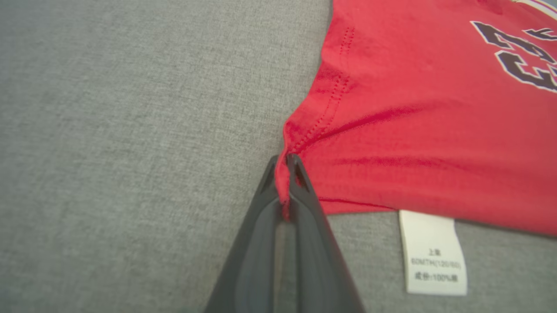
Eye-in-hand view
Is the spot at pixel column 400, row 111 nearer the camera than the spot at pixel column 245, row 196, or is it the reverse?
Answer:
The spot at pixel column 245, row 196
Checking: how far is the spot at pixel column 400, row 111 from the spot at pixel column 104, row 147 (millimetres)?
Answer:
Approx. 152 mm
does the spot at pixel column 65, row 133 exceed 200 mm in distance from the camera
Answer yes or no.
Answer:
No
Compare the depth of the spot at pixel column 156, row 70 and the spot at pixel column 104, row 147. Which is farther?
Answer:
The spot at pixel column 156, row 70
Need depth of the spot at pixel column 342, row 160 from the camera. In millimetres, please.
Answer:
Approx. 104 mm
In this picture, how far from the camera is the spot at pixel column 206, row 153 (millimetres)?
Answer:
Approx. 96 mm
